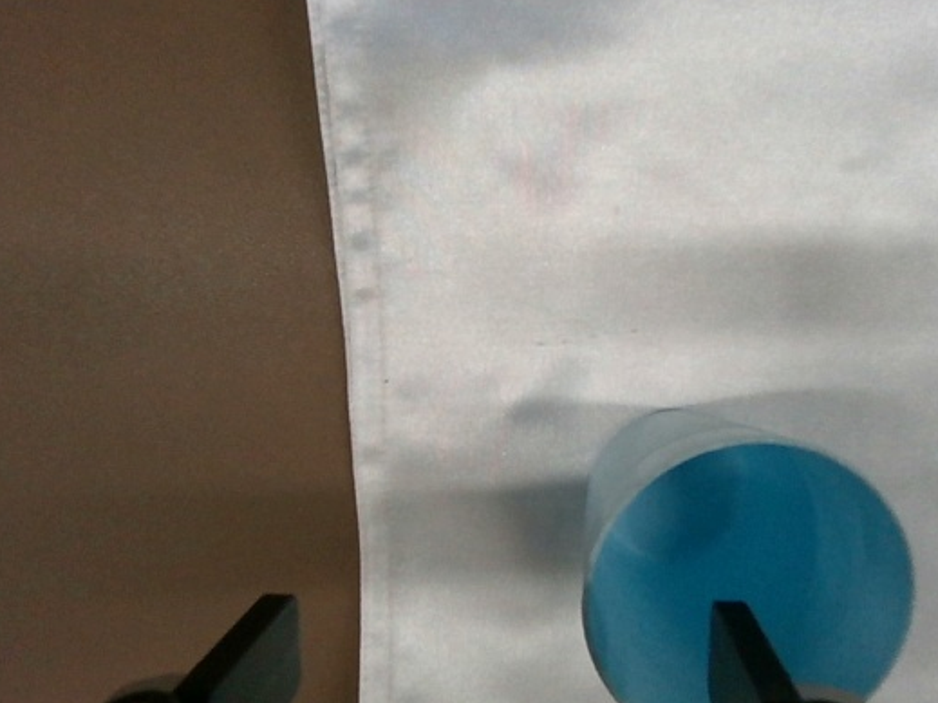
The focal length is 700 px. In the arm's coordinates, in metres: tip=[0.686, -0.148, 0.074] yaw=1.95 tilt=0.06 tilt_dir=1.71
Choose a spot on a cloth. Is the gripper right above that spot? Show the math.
Cloth: pixel (787, 178)
Spot straight below the gripper: (507, 530)
Gap right in the picture: about 0.094 m
Gap up in the picture: about 0.115 m
Picture right, in the arm's axes = (cos(yaw), sin(yaw)) = (cos(1.95), sin(1.95)) = (-0.370, 0.929)
Picture up, in the arm's axes = (-sin(yaw), cos(yaw)) = (-0.929, -0.370)
Move = gap right * picture right + gap up * picture up = 0.094 * (-0.370, 0.929) + 0.115 * (-0.929, -0.370) = (-0.142, 0.045) m
Goal = tip + move = (0.686, -0.148) + (-0.142, 0.045) = (0.544, -0.103) m
Distance to move = sqrt((-0.142)^2 + 0.045^2) = 0.149 m
Lined up (within 0.02 m)? 0.149 >= 0.02, so no
